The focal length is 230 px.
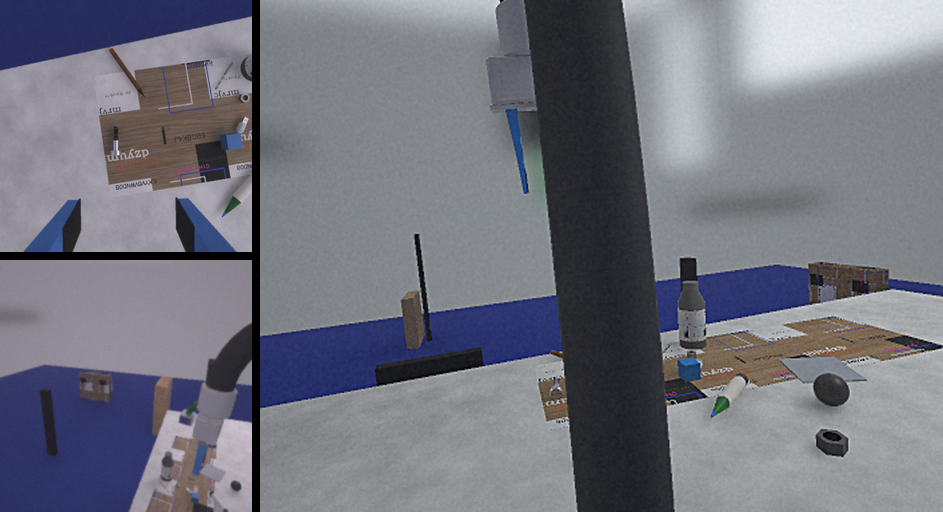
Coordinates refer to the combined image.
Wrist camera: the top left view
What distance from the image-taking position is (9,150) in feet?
1.341

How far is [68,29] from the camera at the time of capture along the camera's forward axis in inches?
46.92

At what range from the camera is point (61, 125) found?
1.353ft

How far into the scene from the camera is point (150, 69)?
0.420 meters

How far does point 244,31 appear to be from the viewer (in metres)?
0.427

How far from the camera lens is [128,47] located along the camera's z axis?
42.0cm

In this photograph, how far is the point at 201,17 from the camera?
1.213m

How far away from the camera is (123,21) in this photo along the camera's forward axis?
3.940 ft

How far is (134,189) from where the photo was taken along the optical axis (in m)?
0.412
